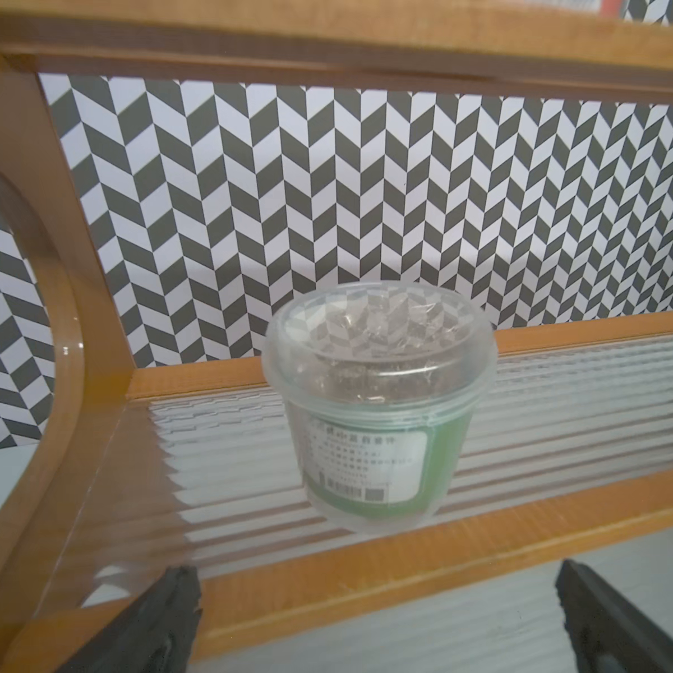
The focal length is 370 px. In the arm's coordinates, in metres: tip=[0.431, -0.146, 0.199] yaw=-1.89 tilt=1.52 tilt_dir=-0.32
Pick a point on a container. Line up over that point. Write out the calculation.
Container: at (376, 419)
Where the gripper would land: (359, 625)
Gap right in the image ~ 0.005 m
Gap up in the image ~ 0.024 m
Image right, in the arm's axes = (cos(yaw), sin(yaw)) = (cos(-1.89), sin(-1.89)) = (-0.314, -0.949)
Image up, in the arm's axes = (-sin(yaw), cos(yaw)) = (0.949, -0.314)
Move = gap right * image right + gap up * image up = 0.005 * (-0.314, -0.949) + 0.024 * (0.949, -0.314) = (0.021, -0.012) m
Goal = tip + move = (0.431, -0.146) + (0.021, -0.012) = (0.452, -0.158) m
Distance to move = sqrt(0.021**2 + (-0.012)**2) = 0.024 m
Lined up before the move (within 0.02 m)? 0.024 >= 0.02, so no
